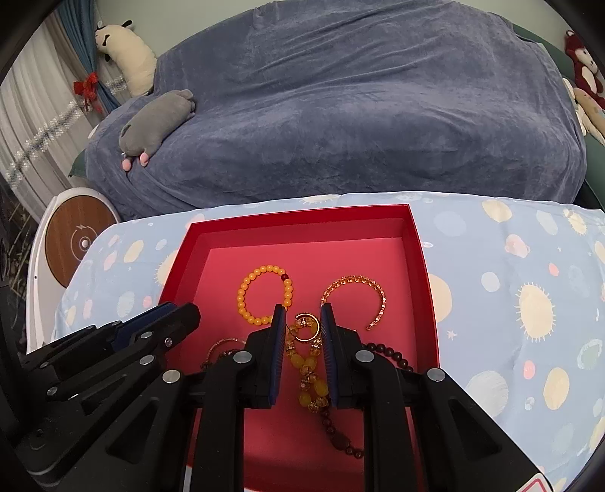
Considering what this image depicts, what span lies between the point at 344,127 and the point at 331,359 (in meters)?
0.65

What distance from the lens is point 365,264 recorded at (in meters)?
0.23

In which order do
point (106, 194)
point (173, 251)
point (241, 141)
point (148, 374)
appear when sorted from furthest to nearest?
point (106, 194) → point (241, 141) → point (173, 251) → point (148, 374)

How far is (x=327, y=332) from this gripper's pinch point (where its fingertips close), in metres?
0.04

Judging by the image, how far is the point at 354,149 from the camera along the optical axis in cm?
60.7

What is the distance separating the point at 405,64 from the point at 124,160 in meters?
1.25

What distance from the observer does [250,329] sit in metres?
0.22

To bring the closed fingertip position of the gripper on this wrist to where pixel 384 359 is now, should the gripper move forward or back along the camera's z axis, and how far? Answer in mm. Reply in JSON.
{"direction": "back", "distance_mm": 56}

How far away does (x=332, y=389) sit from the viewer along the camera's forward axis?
2.71 inches

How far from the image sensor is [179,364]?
205 millimetres

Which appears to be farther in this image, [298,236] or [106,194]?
[106,194]

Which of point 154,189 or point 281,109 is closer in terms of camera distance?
point 281,109

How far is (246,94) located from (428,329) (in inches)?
43.86

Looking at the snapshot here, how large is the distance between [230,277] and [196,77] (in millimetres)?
1266

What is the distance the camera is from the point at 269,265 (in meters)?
0.25

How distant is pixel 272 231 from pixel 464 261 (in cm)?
21.1

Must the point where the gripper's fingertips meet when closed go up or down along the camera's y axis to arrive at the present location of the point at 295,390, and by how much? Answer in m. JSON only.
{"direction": "down", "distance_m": 0.077}

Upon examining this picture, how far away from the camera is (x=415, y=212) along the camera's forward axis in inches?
10.20

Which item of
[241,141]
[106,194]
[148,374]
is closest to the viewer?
[148,374]

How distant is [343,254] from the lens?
0.24 metres

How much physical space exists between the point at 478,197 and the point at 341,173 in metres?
0.47

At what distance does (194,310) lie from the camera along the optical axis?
13.5 centimetres

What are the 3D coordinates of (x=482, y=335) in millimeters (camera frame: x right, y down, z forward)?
(163, 73, 158)

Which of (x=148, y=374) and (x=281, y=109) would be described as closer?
(x=148, y=374)

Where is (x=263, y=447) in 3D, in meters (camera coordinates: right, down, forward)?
(-0.034, 0.162, 0.146)

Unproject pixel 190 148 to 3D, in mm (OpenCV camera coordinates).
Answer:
(-404, -382, 709)

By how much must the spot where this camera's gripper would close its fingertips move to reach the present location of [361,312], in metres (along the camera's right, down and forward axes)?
(0.051, 0.015, 0.073)
